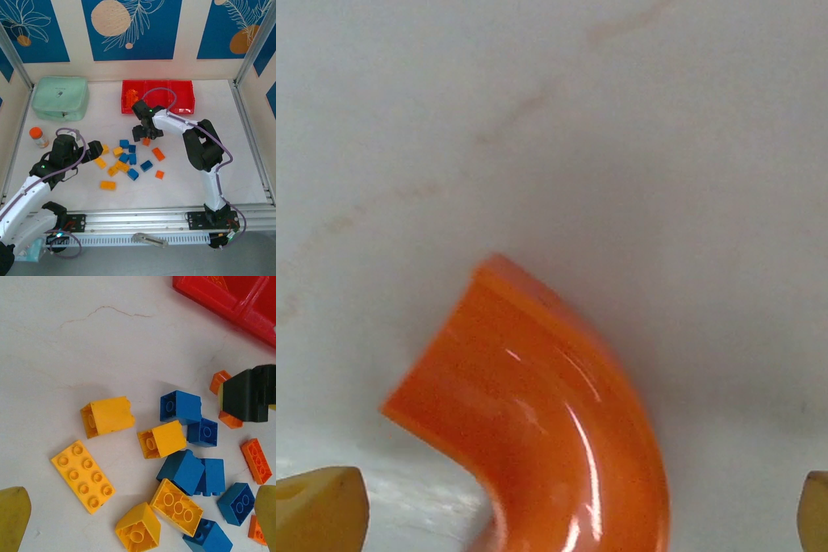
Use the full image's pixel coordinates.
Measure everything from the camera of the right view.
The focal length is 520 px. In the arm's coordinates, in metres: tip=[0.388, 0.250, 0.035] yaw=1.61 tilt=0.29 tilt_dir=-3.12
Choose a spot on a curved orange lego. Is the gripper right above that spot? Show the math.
Curved orange lego: at (555, 455)
Spot straight below the gripper: (585, 486)
Gap right in the image ≈ -0.006 m
Gap up in the image ≈ 0.006 m
Image right, in the arm's axes = (cos(yaw), sin(yaw)) = (cos(1.61), sin(1.61)) = (-0.039, 0.999)
Image up, in the arm's axes = (-sin(yaw), cos(yaw)) = (-0.999, -0.039)
Move = gap right × image right + gap up × image up = -0.006 × (-0.039, 0.999) + 0.006 × (-0.999, -0.039) = (-0.006, -0.006) m
New position = tip + move = (0.388, 0.250) + (-0.006, -0.006) = (0.382, 0.244) m
Distance to move = √((-0.006)² + (-0.006)²) = 0.008 m
Lined up (within 0.02 m)? 0.008 < 0.02, so yes
